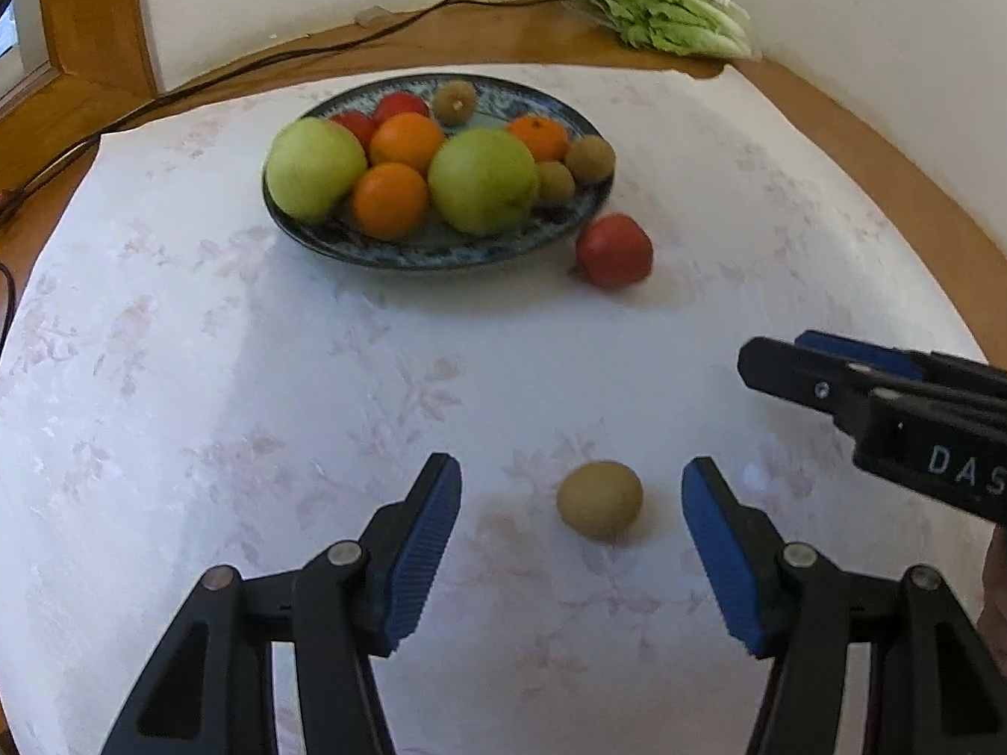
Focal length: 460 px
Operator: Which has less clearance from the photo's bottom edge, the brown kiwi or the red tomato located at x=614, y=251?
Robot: the brown kiwi
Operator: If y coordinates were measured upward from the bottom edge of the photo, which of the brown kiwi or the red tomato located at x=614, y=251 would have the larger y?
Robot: the red tomato
